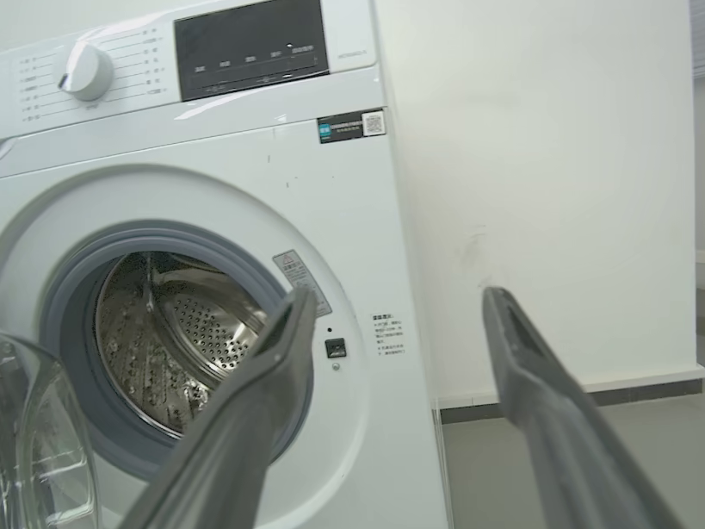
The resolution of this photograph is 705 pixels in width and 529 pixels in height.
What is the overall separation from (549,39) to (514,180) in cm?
29.8

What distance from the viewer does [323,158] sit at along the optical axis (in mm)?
427

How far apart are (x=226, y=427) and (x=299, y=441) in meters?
0.49

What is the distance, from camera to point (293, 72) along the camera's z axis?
41.9 centimetres

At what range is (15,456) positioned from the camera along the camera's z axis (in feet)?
1.22

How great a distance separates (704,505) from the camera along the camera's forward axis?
0.68 metres

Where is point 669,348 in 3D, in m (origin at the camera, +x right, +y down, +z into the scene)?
(0.786, 0.209, 0.980)

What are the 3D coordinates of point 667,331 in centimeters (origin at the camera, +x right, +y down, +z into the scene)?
(77.4, 16.4, 97.2)

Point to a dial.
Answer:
(86, 72)

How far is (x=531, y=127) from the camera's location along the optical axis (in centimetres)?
91.6

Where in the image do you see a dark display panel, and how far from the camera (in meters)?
[250, 46], 0.426 meters

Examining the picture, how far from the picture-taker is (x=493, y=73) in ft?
2.96

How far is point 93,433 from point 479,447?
78.5 cm

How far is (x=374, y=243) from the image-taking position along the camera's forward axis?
0.44 m

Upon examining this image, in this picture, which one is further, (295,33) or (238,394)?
(295,33)

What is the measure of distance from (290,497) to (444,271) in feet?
2.08

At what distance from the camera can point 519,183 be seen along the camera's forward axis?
94.7 centimetres

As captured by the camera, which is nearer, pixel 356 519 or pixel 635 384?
pixel 356 519

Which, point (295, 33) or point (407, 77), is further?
point (407, 77)
